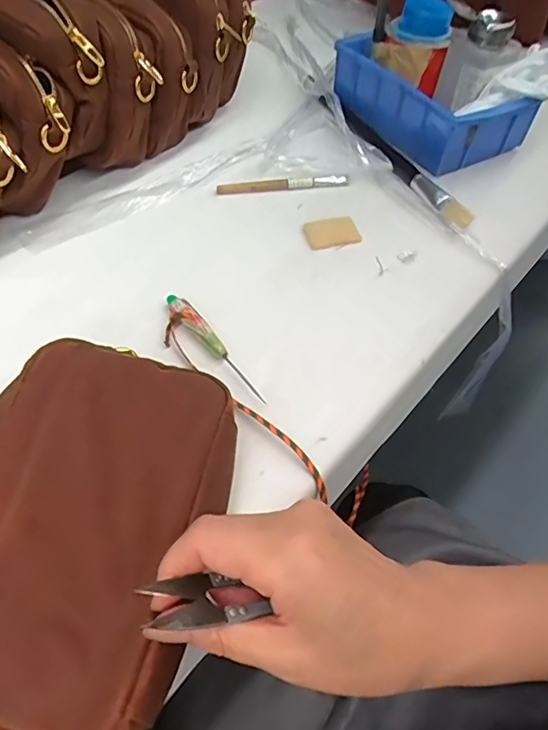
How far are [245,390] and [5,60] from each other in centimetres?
30.2

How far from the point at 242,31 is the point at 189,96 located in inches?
4.32

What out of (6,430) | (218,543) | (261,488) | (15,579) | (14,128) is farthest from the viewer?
(14,128)

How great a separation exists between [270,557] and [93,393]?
0.136m

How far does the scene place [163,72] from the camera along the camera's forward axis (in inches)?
18.41

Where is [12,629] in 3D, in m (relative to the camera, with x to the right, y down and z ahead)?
(-0.113, 0.114, 0.224)

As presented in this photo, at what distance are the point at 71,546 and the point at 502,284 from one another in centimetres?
38.3

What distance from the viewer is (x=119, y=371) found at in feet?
0.936

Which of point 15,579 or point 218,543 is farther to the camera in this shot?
point 15,579

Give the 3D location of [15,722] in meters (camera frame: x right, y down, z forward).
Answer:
(-0.104, 0.144, 0.209)

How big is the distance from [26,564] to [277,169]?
411 millimetres

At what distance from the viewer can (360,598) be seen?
8.08 inches

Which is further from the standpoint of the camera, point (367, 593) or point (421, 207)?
point (421, 207)

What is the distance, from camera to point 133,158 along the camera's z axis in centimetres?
49.9

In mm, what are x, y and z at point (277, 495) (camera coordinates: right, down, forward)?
(2, 79, 315)

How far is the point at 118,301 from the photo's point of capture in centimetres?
39.9

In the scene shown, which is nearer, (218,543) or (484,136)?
(218,543)

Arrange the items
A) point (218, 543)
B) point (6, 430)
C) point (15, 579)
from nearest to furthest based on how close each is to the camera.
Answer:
1. point (218, 543)
2. point (15, 579)
3. point (6, 430)

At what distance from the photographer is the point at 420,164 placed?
1.772 ft

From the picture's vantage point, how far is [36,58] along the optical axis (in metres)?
0.400

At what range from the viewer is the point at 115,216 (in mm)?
468

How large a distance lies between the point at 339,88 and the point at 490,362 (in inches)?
14.11

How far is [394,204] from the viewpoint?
18.96 inches
